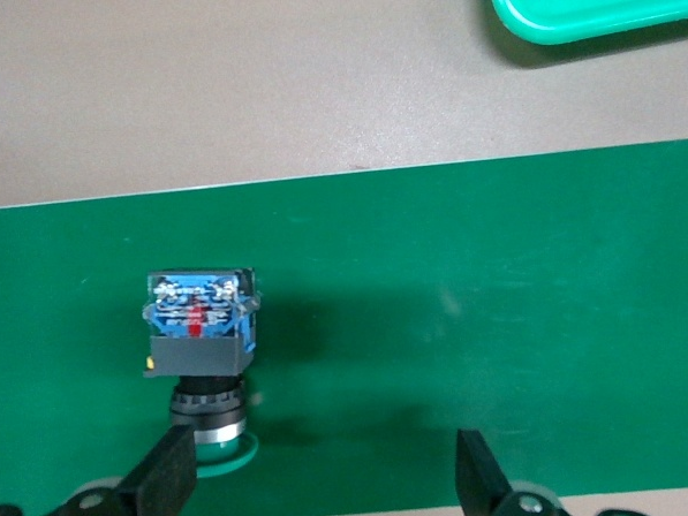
Query: To line the hand up with the green tray @ (544, 22), how far left or right, and how far up or down?
Result: Move 4.1 inches right and 7.0 inches up to align with the green tray @ (544, 22).
Query: how far ahead of the gripper tips is the green tray @ (544, 22) along its axis
Result: 2.9 inches ahead.
